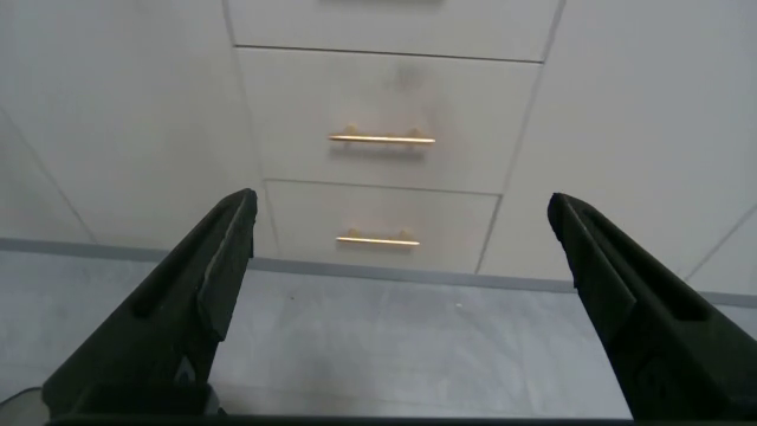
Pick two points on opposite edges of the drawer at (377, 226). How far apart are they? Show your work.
Physical span ≈ 40.5 cm
Edge pixels: (274, 220), (486, 234)
Apparent span = √((486 − 274)² + (234 − 220)²) = 212 px
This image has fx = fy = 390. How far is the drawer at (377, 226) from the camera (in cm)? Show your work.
Distance from the camera = focal length × physical span ÷ apparent span = 390 × 40.5 ÷ 212 = 74.5 cm
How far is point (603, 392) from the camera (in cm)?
70.4
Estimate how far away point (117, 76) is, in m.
0.55
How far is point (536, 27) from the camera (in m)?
0.47
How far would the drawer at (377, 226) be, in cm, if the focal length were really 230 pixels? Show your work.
Distance from the camera = focal length × physical span ÷ apparent span = 230 × 40.5 ÷ 212 = 43.9 cm
